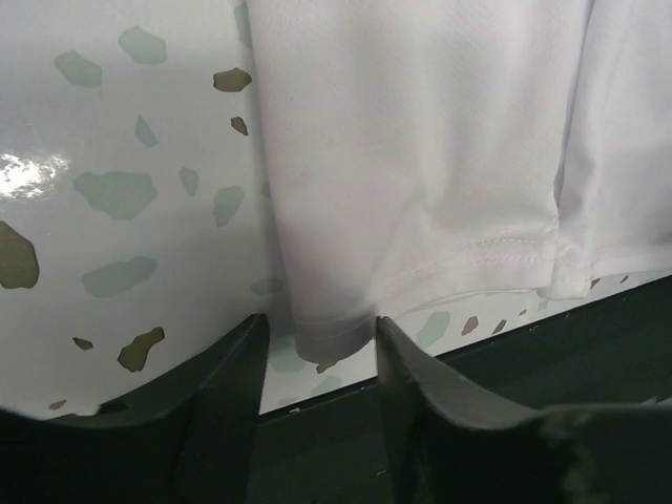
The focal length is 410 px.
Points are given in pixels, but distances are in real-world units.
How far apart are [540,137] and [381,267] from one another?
3.30 inches

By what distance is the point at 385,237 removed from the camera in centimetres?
14.5

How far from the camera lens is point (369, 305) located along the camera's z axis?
0.493 feet

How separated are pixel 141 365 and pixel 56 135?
7.8cm

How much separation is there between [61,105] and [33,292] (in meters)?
0.054

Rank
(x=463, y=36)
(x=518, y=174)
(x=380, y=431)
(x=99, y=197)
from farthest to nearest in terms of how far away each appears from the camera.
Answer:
(x=380, y=431) > (x=518, y=174) > (x=463, y=36) > (x=99, y=197)

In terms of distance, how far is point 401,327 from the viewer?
7.12 inches

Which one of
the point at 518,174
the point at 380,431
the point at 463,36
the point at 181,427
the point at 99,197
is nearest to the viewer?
the point at 181,427

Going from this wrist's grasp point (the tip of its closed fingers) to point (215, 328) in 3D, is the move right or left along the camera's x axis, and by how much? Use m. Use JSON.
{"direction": "left", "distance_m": 0.037}

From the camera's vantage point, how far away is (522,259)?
0.574 ft

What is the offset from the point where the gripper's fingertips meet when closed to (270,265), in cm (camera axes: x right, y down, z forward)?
(-1.7, -2.1, -0.5)

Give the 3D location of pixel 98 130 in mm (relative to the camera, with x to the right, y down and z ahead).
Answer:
(-64, -33, 106)

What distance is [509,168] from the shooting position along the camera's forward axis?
162mm

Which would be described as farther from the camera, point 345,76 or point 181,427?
point 345,76

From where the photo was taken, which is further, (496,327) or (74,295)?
(496,327)

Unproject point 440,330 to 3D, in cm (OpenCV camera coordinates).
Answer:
(4.6, 3.5, 19.2)

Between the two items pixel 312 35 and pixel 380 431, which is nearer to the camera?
pixel 312 35

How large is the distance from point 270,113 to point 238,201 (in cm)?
2.8

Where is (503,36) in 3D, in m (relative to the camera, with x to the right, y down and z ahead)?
(0.055, -0.076, 0.140)

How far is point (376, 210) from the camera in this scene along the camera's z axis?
14.2cm

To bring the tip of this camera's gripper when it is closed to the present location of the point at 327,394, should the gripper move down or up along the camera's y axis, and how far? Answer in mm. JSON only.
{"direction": "down", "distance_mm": 37}

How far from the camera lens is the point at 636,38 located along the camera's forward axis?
0.536 feet

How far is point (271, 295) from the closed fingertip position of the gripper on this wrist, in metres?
0.020

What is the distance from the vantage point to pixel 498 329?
0.686 ft

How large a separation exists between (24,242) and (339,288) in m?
0.093

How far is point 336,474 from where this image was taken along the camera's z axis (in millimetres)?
200

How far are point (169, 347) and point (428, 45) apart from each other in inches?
5.24
